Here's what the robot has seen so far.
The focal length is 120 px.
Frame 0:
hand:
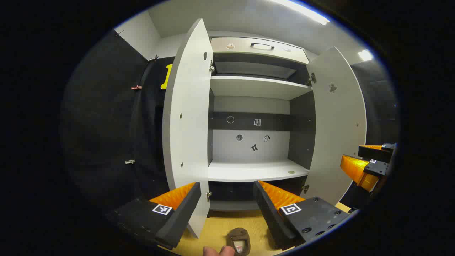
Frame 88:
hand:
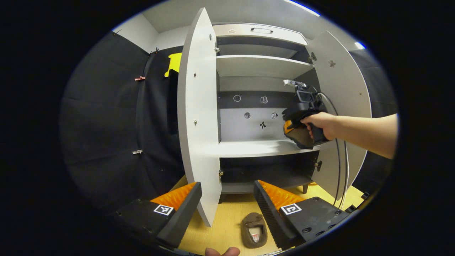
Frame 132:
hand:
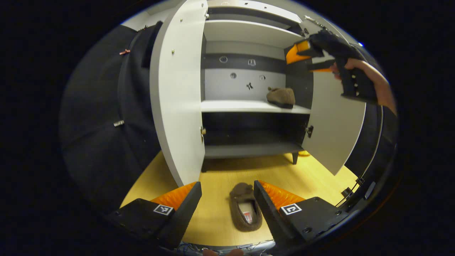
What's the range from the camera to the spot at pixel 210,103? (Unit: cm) 48.2
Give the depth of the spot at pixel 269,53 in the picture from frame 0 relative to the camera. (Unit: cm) 41.7
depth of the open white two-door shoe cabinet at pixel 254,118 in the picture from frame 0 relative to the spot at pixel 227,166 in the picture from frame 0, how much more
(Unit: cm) 12.6
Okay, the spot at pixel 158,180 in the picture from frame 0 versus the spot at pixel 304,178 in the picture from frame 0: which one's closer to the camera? spot at pixel 304,178 in the picture from frame 0
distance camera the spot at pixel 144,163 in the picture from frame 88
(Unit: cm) 77.1
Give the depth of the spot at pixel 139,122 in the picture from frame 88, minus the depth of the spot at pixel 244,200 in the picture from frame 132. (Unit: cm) 46.1
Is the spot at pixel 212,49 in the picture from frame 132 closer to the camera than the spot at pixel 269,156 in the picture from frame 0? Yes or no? yes
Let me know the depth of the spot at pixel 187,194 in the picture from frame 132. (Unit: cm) 10.4
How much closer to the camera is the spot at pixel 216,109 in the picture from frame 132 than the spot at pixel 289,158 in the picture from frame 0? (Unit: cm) 24.3
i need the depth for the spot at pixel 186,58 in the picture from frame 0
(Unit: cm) 17.6
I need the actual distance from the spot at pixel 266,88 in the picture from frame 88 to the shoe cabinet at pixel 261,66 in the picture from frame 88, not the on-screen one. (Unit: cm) 19.2
